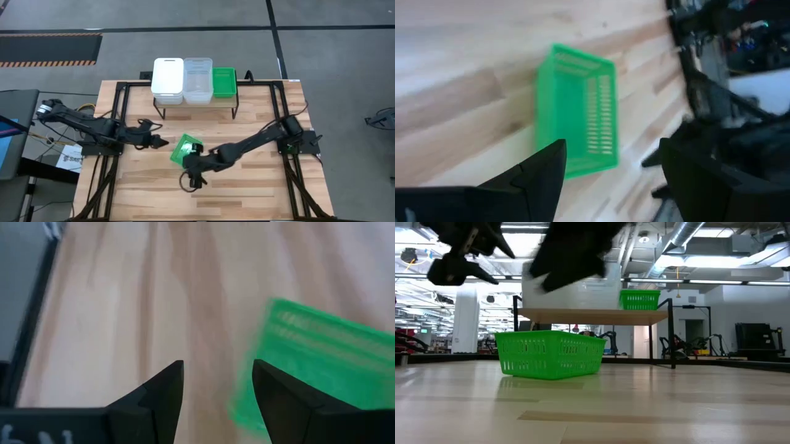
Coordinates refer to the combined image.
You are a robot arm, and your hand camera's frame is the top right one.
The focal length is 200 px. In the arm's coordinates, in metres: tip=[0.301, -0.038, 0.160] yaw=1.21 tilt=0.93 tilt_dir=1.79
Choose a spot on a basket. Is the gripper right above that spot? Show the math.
Basket: at (577, 111)
Spot straight below the gripper: (492, 140)
Error right in the picture: about 0.117 m
Error up in the picture: about 0.042 m
Picture right, in the arm's axes = (cos(yaw), sin(yaw)) = (cos(1.21), sin(1.21)) = (0.353, 0.936)
Picture up, in the arm's axes = (-sin(yaw), cos(yaw)) = (-0.936, 0.353)
Move = error right * picture right + error up * picture up = 0.117 * (0.353, 0.936) + 0.042 * (-0.936, 0.353) = (0.002, 0.124) m
Target = tip + move = (0.301, -0.038) + (0.002, 0.124) = (0.303, 0.086) m
Distance to move = sqrt(0.002^2 + 0.124^2) = 0.124 m
Lined up (within 0.02 m)? 0.124 >= 0.02, so no
